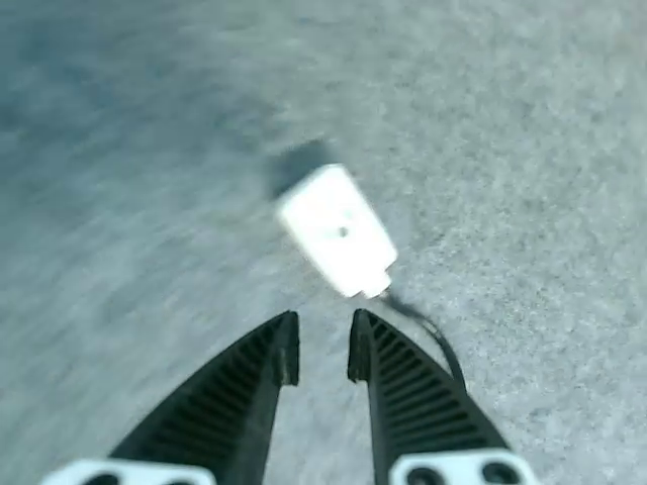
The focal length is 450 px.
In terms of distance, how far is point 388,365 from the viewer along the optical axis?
10.6cm

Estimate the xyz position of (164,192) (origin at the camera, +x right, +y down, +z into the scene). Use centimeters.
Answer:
(-7.2, -2.1, 19.2)

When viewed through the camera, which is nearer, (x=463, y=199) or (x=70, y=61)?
(x=70, y=61)

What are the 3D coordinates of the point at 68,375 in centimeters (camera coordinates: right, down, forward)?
(-10.5, 5.2, 18.1)

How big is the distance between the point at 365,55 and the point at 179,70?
0.087 meters

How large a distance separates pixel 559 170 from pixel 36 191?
255mm

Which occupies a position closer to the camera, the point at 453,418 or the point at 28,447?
the point at 453,418

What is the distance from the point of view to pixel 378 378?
0.337ft

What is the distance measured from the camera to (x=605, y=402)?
0.261 metres

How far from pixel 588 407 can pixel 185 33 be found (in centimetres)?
28.2

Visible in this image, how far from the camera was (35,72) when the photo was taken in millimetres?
179

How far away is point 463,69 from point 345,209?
3.91 inches

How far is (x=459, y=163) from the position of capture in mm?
236

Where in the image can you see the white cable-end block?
(336,230)

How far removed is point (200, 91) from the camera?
198mm

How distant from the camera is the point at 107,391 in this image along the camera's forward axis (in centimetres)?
18.5

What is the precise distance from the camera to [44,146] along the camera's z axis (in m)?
0.180

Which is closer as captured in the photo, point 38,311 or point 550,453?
point 38,311
